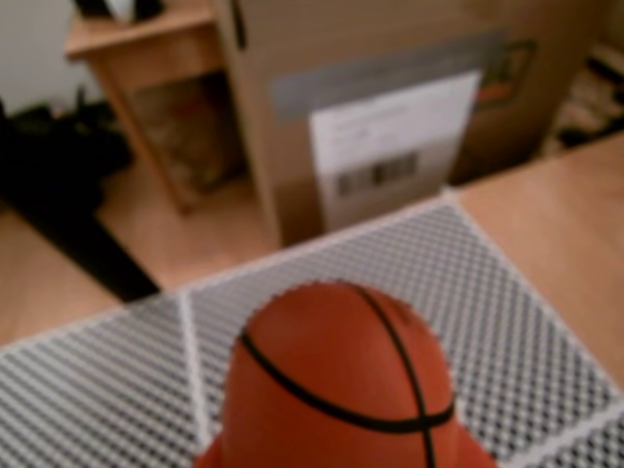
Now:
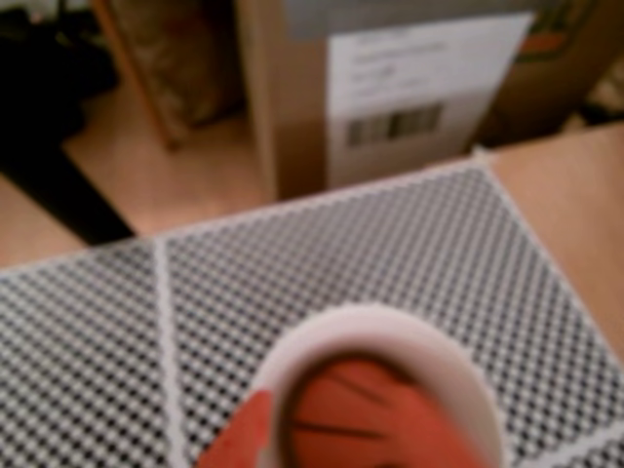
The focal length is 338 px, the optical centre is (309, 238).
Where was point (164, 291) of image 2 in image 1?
[190, 336]
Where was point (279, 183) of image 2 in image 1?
[282, 233]
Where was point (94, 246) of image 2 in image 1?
[128, 303]
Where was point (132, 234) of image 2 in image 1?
[158, 290]
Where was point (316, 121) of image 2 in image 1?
[308, 179]
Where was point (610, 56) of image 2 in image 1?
[561, 91]
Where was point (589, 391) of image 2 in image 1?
[568, 388]
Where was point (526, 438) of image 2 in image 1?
[516, 434]
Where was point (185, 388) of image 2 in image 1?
[213, 417]
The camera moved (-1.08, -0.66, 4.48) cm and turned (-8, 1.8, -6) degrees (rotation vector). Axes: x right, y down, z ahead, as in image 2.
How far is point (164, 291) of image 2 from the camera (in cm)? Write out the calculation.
Match in image 1: (190, 336)
Lens distortion: small
Without the rotation = (190, 336) rotated by (8, -1.8, 6) degrees = (174, 274)
Disparity in y = 274 - 291 = -17 px
Pixels from centre = 274 - 238 = 36 px
Depth = (focal length * move down - pixels from centre * move ahead) / disparity = (338 * (-0.66) - 36 * 4.48) / (-17) = (-223.08 - 161.28) / (-17) = -384.36 / (-17) = 22.6 cm
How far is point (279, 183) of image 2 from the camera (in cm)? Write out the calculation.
Match in image 1: (282, 233)
Lens distortion: small
Without the rotation = (282, 233) rotated by (8, -1.8, 6) degrees = (274, 182)
Disparity in x = 274 - 279 = -5 px, too small to triangulate
Depth by eye ~ 45.7 cm
